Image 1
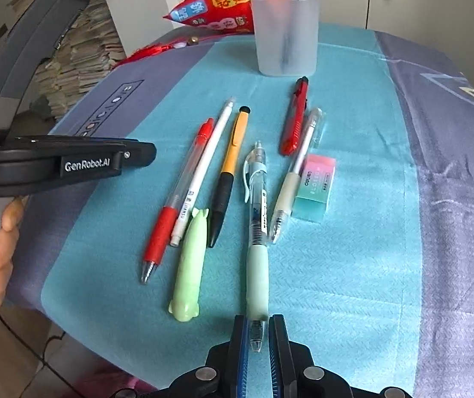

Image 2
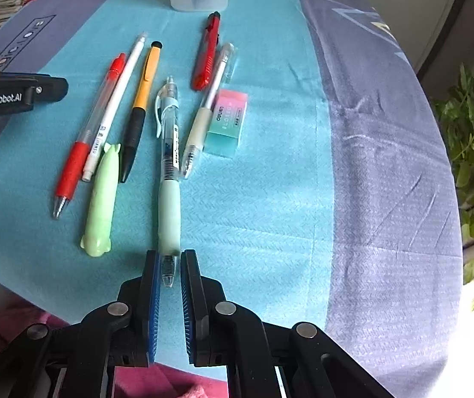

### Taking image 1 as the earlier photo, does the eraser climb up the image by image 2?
yes

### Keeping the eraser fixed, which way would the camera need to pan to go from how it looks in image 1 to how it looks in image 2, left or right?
right

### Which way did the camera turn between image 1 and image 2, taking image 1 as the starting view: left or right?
right

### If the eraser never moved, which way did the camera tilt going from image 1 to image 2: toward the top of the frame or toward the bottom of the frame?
toward the bottom of the frame

